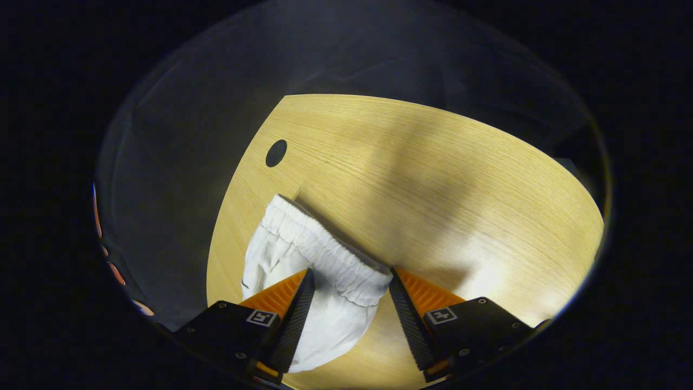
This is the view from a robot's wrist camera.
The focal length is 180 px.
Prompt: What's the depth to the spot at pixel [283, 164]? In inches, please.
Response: approx. 9.8 inches

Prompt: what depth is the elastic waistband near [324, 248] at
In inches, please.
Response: approx. 5.7 inches

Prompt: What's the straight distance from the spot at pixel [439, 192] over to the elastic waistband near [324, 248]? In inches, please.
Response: approx. 4.6 inches

